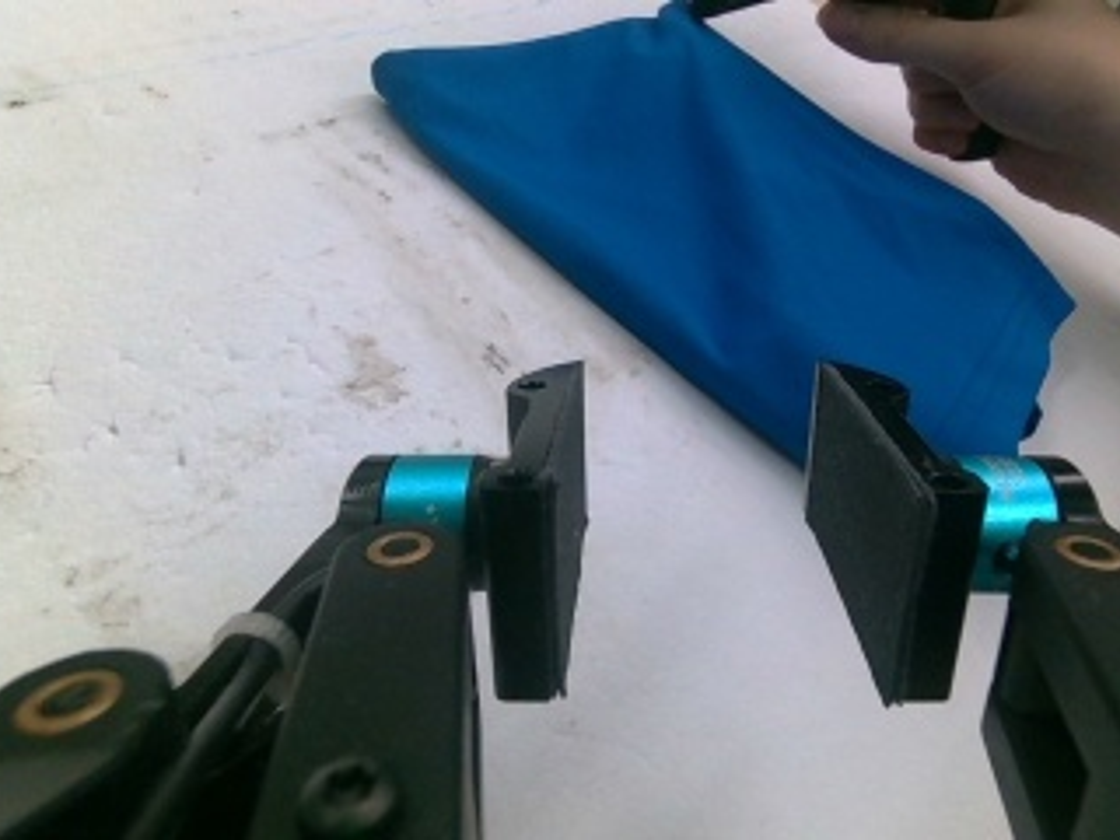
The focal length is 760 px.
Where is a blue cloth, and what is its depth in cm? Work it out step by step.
Location: (778, 253)
Edges: (509, 47), (1024, 433)
Size in pixels = √((1024 − 509)² + (433 − 47)²) = 644 px
Physical size ≈ 22.4 cm
Depth = focal length × physical size / size in pixels = 760 × 22.4 / 644 = 26.4 cm
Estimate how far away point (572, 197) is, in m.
0.244
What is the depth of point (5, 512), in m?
0.132
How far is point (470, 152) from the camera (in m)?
0.238
